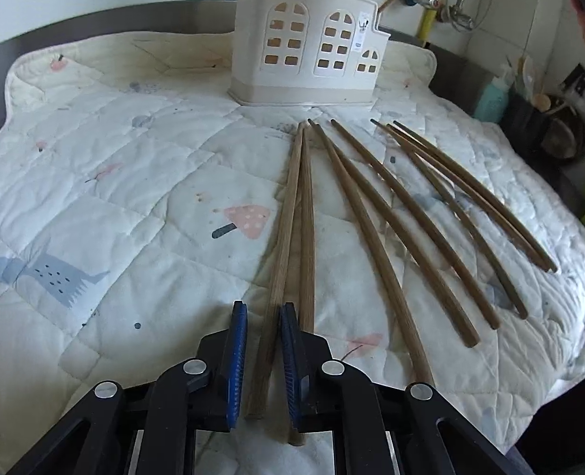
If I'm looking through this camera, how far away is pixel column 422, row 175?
Roughly 0.244 metres.
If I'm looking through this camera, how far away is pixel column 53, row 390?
Roughly 0.076 metres.
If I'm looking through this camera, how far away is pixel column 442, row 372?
Roughly 0.119 metres.
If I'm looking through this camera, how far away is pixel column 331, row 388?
Roughly 0.070 metres.
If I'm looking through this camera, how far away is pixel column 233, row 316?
Roughly 0.106 metres.
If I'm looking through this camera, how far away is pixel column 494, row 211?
Roughly 0.224 metres.
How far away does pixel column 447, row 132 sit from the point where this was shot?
Roughly 0.359 metres.
